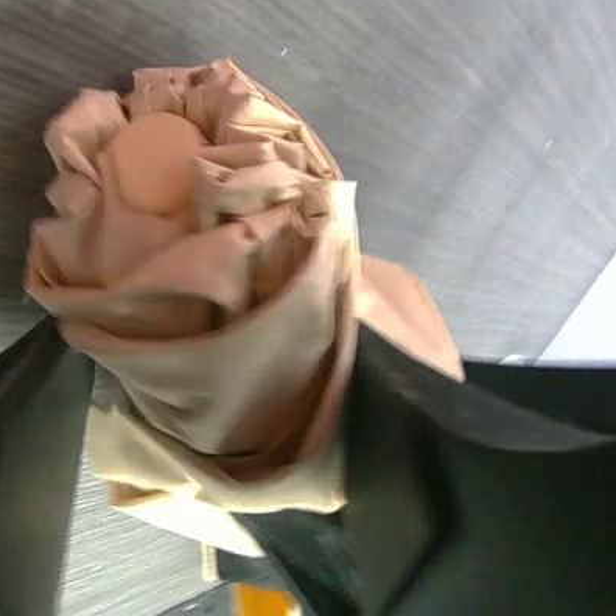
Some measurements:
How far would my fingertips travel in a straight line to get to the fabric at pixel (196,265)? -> 0.055 metres away.
